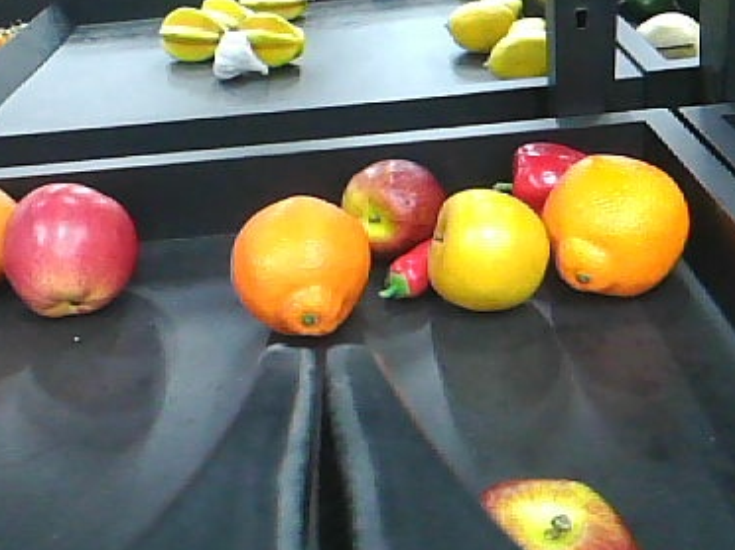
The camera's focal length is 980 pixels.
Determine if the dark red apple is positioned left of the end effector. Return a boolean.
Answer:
false
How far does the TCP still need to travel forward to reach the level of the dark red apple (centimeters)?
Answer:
19.6 centimetres
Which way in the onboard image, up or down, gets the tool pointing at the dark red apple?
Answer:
down
